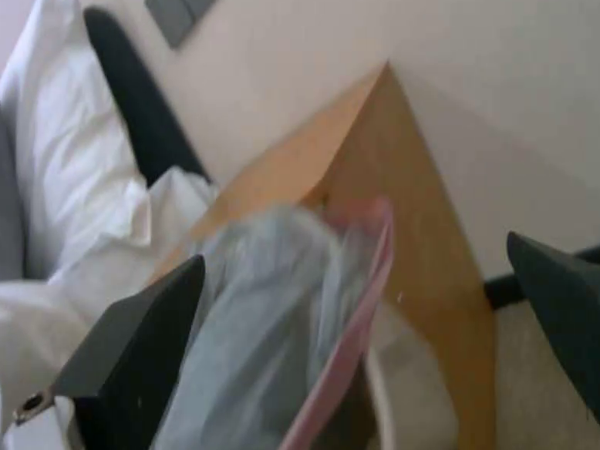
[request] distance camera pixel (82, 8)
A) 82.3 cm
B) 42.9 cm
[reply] A
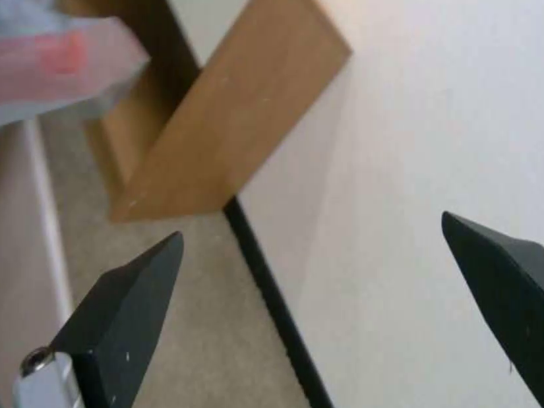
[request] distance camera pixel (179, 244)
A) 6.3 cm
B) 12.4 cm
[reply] B
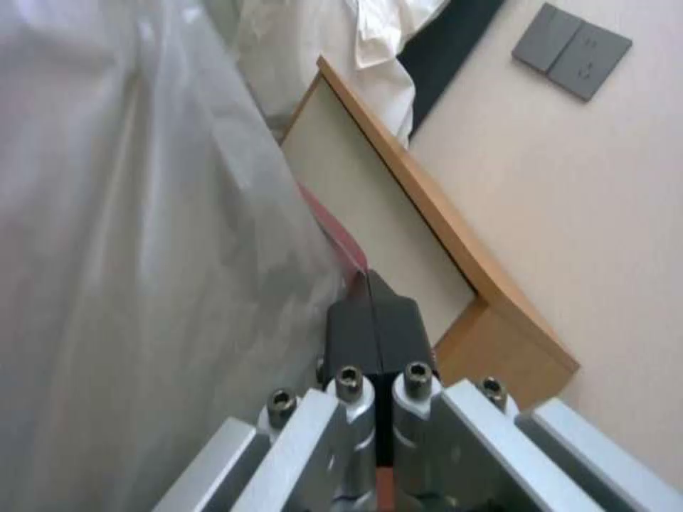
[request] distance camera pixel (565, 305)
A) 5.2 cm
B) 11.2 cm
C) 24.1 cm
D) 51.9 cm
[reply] D
